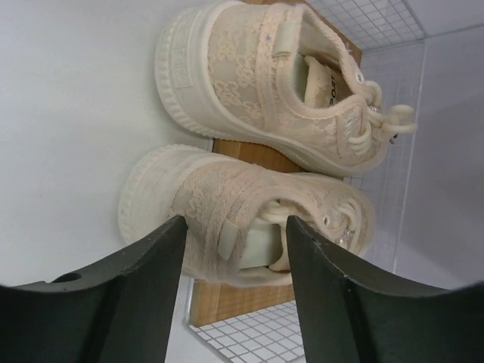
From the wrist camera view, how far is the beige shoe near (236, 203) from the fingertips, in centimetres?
1.7 centimetres
